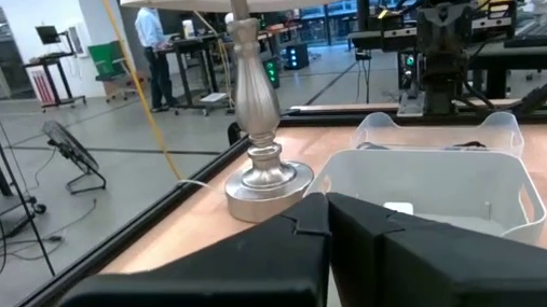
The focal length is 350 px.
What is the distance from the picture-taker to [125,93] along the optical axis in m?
6.00

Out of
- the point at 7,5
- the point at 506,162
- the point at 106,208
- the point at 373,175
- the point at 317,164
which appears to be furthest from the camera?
the point at 7,5

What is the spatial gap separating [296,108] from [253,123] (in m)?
0.47

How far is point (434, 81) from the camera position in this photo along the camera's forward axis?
664 millimetres

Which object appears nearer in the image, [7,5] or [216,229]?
[216,229]

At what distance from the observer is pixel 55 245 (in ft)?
7.47

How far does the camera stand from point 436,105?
0.68 metres

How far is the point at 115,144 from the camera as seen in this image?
400.5cm

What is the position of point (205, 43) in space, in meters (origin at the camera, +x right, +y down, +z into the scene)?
(-0.934, -1.523, 4.837)

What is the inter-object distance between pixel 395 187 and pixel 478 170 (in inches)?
3.68

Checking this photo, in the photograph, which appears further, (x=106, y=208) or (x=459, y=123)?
(x=106, y=208)

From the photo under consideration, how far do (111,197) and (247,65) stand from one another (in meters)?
2.73

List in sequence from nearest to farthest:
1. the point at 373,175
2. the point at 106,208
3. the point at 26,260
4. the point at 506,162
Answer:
1. the point at 506,162
2. the point at 373,175
3. the point at 26,260
4. the point at 106,208

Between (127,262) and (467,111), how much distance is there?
65.9 cm

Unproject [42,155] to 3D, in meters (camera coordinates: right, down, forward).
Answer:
(-2.673, 0.023, 4.144)

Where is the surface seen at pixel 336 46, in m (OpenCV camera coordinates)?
(0.951, -1.617, 5.215)

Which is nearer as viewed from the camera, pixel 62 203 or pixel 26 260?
pixel 26 260

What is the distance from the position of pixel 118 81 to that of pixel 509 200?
250.54 inches

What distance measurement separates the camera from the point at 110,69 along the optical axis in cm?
576.1

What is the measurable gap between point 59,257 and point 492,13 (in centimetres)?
243.7

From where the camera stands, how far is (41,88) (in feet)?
17.67

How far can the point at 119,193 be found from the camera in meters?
2.87

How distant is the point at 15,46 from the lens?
537.8cm
